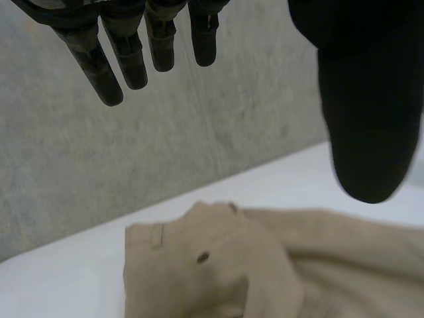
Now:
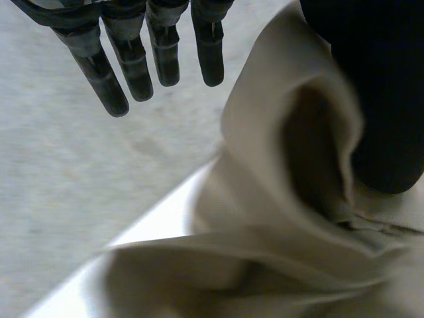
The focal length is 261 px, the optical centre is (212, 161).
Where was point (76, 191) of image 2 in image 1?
[167, 152]
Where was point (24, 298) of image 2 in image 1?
[113, 210]
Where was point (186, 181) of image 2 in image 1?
[240, 173]
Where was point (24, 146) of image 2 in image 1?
[147, 109]
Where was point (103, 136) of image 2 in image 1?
[198, 120]
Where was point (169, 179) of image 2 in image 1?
[230, 167]
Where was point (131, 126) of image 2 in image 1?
[219, 120]
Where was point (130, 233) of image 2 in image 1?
[193, 196]
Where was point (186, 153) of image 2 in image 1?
[248, 153]
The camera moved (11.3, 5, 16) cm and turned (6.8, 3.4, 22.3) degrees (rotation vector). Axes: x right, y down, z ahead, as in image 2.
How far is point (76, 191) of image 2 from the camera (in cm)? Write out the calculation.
In image 1: (167, 152)
Lens distortion: small
Without the rotation = (167, 152) rotated by (-6.8, -3.4, -22.3) degrees = (157, 203)
Disparity in x = 157 - 76 = 81 px
Pixels from centre = 157 - 212 = -55 px
Depth = (focal length × move right - pixels from centre × move ahead) / disparity = (261 × 11.3 - (-55) × 16) / 81 = (2949.3 - (-880)) / 81 = 3829.3 / 81 = 47.3 cm
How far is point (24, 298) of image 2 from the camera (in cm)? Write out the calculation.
In image 1: (113, 210)
Lens distortion: small
Without the rotation = (113, 210) rotated by (-6.8, -3.4, -22.3) degrees = (125, 283)
Disparity in x = 125 - 24 = 101 px
Pixels from centre = 125 - 212 = -87 px
Depth = (focal length × move right - pixels from centre × move ahead) / disparity = (261 × 11.3 - (-87) × 16) / 101 = (2949.3 - (-1392)) / 101 = 4341.3 / 101 = 43.0 cm
